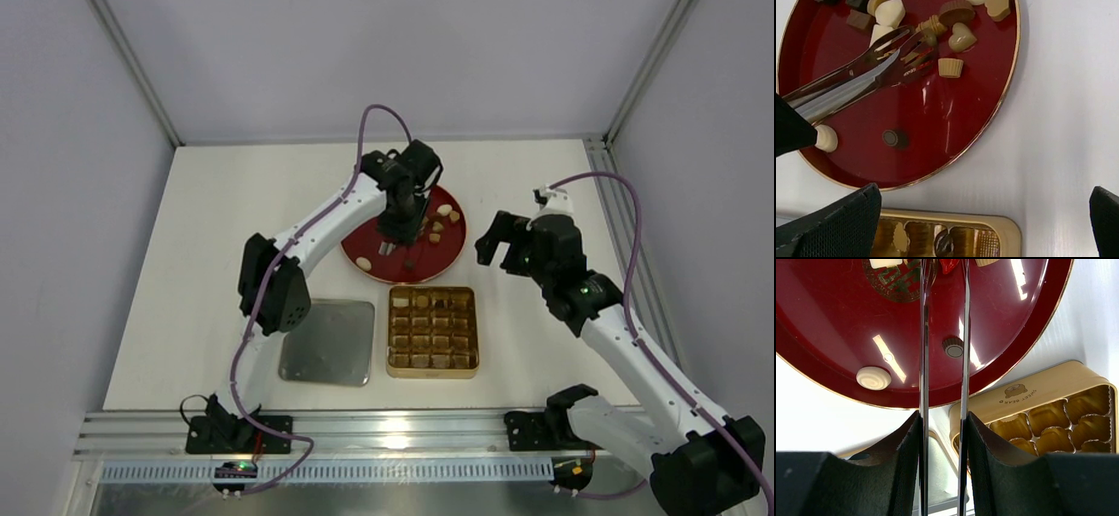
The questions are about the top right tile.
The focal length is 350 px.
Distance of the chocolate seen at (961, 38) from the lens? Answer: about 34.7cm
I'm about to grab the chocolate seen at (961, 38). How wide is it? Answer: about 2.5cm
